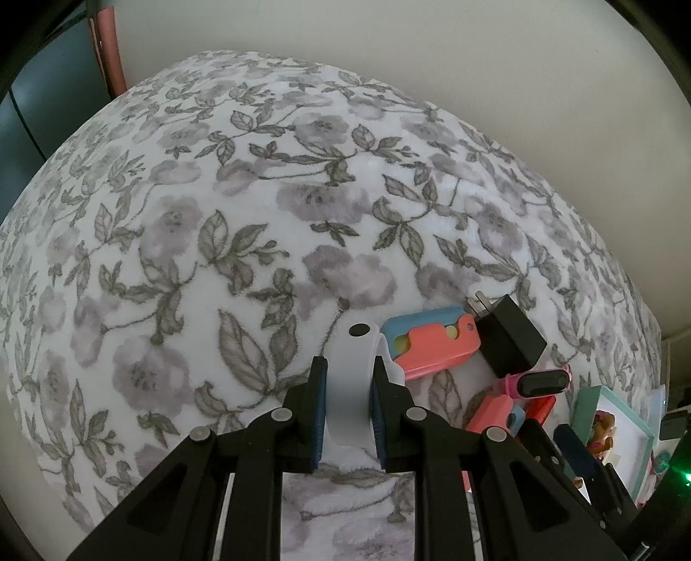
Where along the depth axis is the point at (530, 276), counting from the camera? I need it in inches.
8.3

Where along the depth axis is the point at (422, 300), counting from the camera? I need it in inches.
7.4

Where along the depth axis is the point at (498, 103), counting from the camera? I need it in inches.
10.5

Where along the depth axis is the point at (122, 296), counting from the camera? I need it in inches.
6.1

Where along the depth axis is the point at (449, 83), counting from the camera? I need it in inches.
11.2

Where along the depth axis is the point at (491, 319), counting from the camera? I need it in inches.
6.2

